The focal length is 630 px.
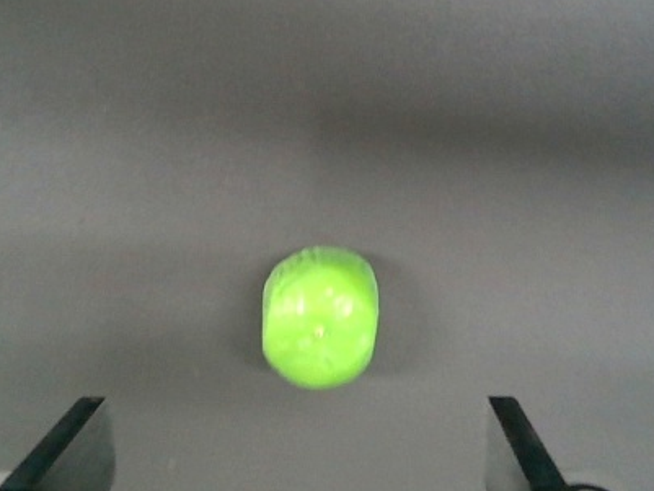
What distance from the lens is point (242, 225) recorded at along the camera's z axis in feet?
1.297

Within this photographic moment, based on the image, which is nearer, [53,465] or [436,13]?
[53,465]

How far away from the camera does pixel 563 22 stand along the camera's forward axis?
378 mm

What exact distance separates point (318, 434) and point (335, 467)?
0.024 m

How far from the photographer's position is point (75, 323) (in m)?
0.404

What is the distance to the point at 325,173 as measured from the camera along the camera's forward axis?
39.1cm

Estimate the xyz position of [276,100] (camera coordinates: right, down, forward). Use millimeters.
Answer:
(-31, -90, 385)

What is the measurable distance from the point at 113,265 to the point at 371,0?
0.230 meters

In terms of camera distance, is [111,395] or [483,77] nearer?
[483,77]

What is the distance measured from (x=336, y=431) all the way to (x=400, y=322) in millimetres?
81

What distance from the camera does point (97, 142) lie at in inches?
15.33

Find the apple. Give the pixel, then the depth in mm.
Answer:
[318,318], 327 mm

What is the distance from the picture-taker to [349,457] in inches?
16.29

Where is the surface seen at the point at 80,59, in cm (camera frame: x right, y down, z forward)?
(-15.3, -11.6, 38.3)

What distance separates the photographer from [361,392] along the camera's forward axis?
40.8 centimetres

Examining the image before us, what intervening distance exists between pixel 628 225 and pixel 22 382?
1.303 feet

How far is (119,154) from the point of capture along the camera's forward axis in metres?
0.390
